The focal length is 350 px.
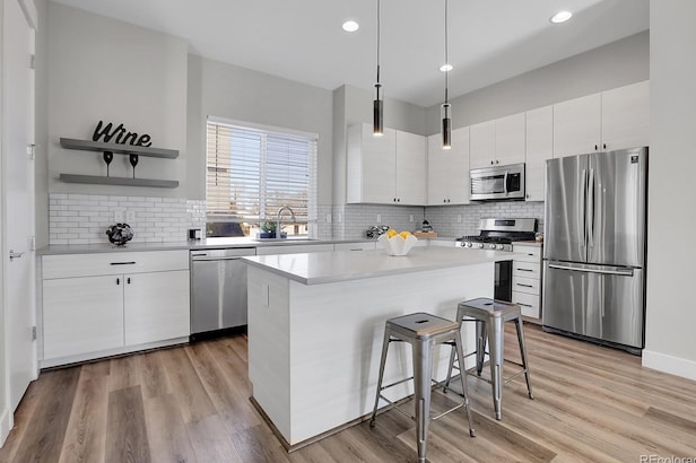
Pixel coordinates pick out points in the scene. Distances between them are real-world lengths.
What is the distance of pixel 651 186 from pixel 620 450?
2.03 meters

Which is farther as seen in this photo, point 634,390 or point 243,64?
point 243,64

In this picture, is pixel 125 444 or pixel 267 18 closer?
pixel 125 444

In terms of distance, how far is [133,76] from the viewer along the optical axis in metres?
3.40

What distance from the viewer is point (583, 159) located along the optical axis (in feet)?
10.8

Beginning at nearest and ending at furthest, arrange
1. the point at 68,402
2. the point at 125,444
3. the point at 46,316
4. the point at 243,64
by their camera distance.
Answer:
the point at 125,444 < the point at 68,402 < the point at 46,316 < the point at 243,64

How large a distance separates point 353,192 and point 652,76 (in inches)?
125

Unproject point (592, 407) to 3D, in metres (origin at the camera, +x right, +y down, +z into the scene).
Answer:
(1.49, 1.07, 2.14)

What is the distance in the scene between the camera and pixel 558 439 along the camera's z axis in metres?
1.83

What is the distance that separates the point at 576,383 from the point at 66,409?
10.9ft

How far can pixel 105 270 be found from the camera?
2858 millimetres

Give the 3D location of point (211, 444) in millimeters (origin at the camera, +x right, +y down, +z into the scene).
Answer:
(-690, 1081, 1804)

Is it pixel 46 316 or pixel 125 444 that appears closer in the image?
pixel 125 444

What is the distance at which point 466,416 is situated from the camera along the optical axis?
2.08 m

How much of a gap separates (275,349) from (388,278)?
76 cm

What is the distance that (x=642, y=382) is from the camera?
248cm

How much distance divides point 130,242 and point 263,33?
95.4 inches

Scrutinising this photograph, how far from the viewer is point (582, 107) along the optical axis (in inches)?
145

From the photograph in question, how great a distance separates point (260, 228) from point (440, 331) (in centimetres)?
321

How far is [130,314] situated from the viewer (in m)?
2.97

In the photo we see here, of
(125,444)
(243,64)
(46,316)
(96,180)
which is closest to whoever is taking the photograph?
(125,444)

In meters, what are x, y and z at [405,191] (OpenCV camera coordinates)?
(0.84, -0.59, 5.16)

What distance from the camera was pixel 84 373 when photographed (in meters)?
2.66
